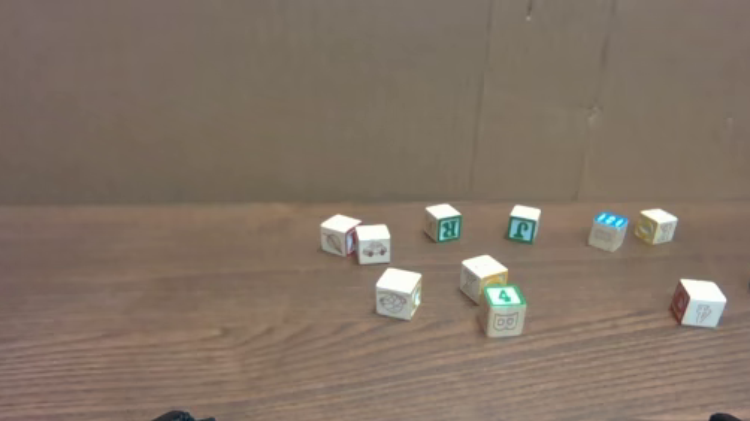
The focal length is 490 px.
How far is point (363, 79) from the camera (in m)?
0.557
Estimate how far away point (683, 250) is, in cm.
55.1
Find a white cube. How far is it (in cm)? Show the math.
Pixel: (699, 300)
Edge pixels: (696, 326), (700, 281)
Size in pixels = sqrt((700 - 696)**2 + (326 - 281)**2) = 45 px
Real size ~ 3.9 cm
Depth = focal length * real size / size in pixels = 490 * 3.9 / 45 = 42.5 cm
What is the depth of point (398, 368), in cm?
35.6
